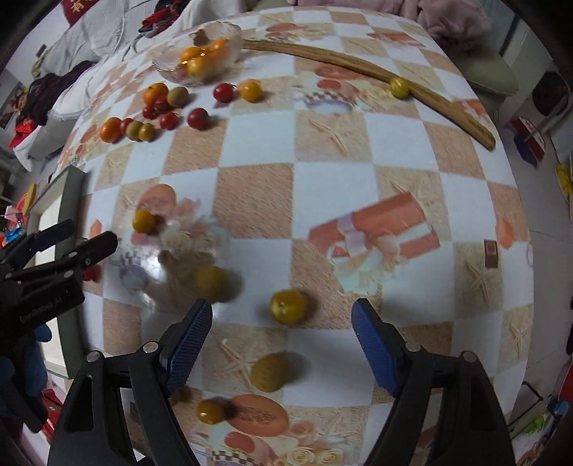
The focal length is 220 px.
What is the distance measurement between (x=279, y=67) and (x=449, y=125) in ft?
0.679

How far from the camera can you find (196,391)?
0.143 m

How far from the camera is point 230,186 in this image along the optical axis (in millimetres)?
174

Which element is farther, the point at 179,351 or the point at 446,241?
the point at 446,241

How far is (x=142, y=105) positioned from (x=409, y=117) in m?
0.351

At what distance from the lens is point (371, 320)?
0.300ft

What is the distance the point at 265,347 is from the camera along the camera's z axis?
145 millimetres

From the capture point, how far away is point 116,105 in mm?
250

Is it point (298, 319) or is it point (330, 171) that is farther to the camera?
point (330, 171)

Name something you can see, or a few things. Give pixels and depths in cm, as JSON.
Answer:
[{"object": "yellow tomato", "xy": [287, 307], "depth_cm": 12.9}, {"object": "yellow fruit", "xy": [399, 87], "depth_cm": 15.8}, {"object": "long wooden stick", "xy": [376, 71], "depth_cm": 17.3}]

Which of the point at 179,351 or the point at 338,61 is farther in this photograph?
the point at 338,61

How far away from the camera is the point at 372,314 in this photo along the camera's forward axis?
9.6 cm

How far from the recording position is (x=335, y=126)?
173mm

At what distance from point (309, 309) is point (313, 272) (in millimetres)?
26

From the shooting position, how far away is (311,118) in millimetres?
178

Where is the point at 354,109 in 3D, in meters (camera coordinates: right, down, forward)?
(0.071, -0.130, 0.175)

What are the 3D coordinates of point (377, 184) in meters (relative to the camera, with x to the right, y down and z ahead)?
(0.076, -0.047, 0.157)

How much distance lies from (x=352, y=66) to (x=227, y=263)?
9.76 inches
